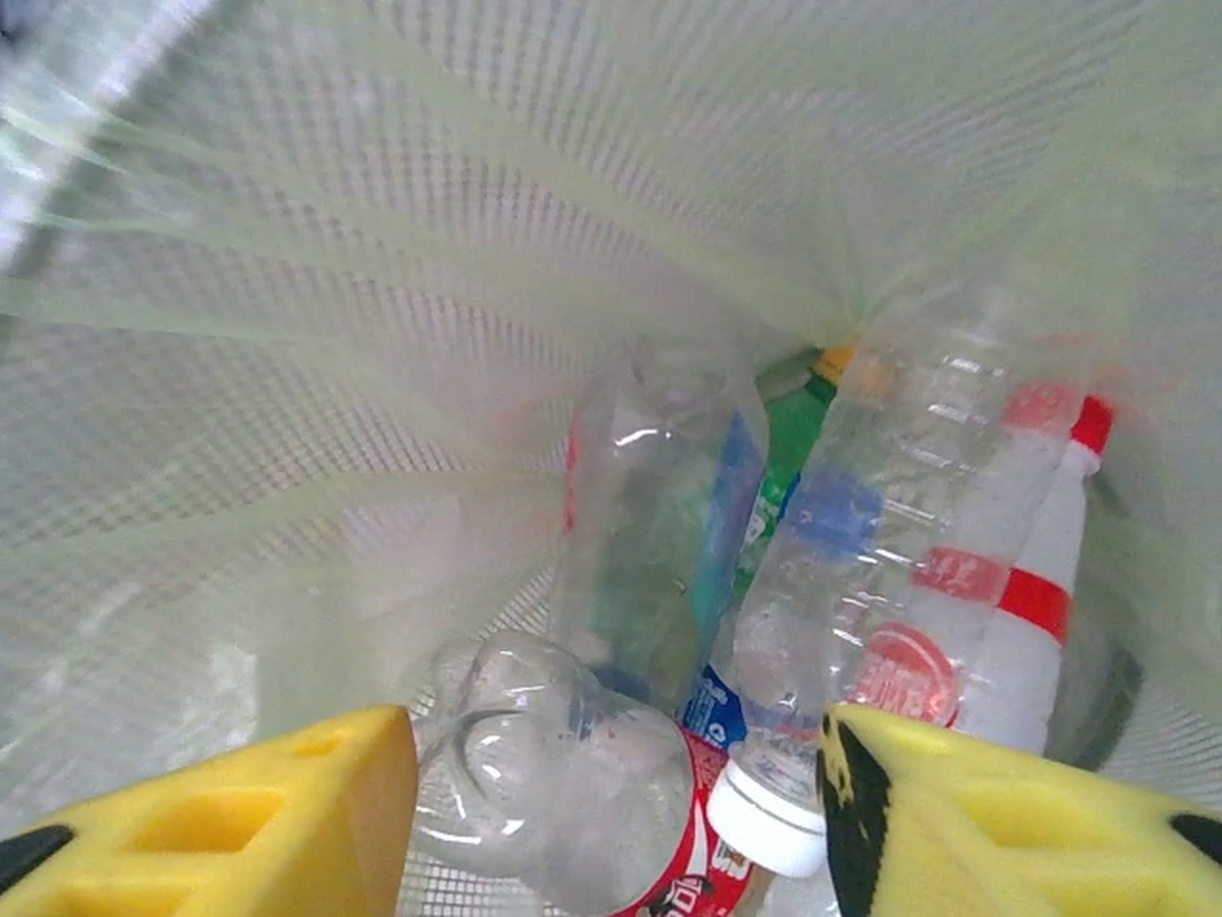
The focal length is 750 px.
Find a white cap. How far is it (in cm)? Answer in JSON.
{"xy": [770, 830], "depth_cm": 18.5}
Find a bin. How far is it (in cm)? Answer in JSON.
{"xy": [329, 247], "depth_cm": 11.9}
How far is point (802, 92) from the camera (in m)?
0.11
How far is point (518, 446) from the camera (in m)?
0.22
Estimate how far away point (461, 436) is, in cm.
19.5
